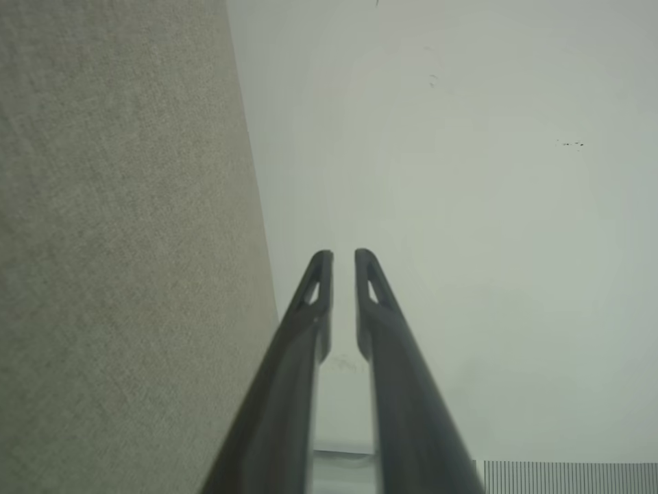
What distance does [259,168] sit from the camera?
2.033 feet

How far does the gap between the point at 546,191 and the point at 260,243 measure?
53.9 cm

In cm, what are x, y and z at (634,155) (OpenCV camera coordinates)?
(54.7, -16.4, 53.9)

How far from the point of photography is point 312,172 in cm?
61.5

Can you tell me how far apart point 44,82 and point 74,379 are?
5.18 inches

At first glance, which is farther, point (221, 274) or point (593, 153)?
point (593, 153)

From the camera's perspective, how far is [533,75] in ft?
1.604

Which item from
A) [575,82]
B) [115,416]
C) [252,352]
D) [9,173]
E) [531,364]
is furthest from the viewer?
[531,364]

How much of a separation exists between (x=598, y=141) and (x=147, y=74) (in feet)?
2.207

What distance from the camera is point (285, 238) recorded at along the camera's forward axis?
2.321ft

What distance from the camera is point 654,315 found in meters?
0.752

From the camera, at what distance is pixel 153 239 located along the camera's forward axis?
0.210m

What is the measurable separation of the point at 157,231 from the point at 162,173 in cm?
3.6

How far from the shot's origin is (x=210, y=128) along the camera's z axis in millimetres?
278

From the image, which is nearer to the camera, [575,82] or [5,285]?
[5,285]

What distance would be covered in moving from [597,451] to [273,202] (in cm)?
111.1

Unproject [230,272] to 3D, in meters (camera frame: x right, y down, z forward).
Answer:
(-0.094, 0.024, 0.326)

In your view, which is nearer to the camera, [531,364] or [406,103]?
[406,103]

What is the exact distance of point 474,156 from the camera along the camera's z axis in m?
0.575

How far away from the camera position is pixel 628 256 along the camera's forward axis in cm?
66.5

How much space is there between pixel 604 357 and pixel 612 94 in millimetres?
653

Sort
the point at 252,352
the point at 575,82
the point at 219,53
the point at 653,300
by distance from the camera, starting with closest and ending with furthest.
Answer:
the point at 219,53 → the point at 252,352 → the point at 575,82 → the point at 653,300

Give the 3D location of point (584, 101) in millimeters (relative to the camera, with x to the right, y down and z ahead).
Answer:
(417, -238, 500)
